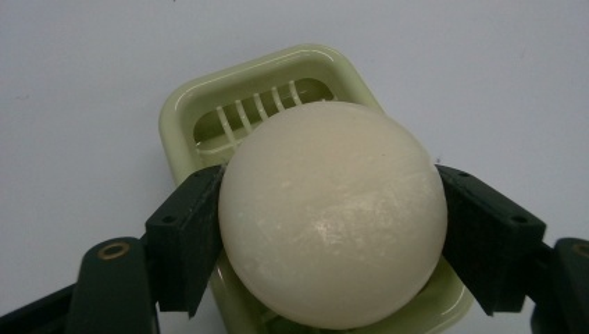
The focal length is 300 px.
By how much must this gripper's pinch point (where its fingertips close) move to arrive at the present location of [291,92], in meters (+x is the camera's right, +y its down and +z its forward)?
(-0.011, -0.042, 0.028)

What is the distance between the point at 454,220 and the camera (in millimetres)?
83

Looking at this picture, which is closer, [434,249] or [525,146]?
[434,249]

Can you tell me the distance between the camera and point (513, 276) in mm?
68

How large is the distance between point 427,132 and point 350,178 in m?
0.10

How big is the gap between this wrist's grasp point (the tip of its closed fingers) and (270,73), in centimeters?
5.5

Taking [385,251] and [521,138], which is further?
[521,138]

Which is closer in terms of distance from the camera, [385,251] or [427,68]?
[385,251]

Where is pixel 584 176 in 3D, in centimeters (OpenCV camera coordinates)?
(14.5, 0.4, 15.0)

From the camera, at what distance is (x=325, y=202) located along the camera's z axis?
0.236 feet

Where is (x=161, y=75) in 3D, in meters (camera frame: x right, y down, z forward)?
(-0.072, -0.050, 0.163)

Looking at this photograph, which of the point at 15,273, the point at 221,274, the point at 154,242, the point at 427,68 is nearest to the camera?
the point at 154,242

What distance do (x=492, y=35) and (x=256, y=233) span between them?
196 millimetres

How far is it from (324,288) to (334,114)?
0.04m

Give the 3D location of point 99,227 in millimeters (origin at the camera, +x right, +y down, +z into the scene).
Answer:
(-86, 27, 132)

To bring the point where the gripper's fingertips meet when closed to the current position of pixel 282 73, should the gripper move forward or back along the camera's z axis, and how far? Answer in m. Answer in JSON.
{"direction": "forward", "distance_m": 0.020}

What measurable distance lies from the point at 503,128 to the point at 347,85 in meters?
0.09

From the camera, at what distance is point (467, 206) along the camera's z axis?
0.08 metres

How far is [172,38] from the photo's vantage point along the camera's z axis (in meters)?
0.17

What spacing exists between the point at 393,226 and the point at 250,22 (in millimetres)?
156

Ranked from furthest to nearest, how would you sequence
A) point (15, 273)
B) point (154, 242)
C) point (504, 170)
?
point (504, 170)
point (15, 273)
point (154, 242)

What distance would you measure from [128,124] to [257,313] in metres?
0.11

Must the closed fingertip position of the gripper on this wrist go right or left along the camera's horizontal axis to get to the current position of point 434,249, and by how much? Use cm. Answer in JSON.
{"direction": "right", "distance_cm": 2.6}

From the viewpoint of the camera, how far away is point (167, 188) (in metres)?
0.14

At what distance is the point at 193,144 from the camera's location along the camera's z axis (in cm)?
12.4

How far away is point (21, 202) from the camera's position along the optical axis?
5.32 inches

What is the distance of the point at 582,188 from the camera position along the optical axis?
0.484 feet
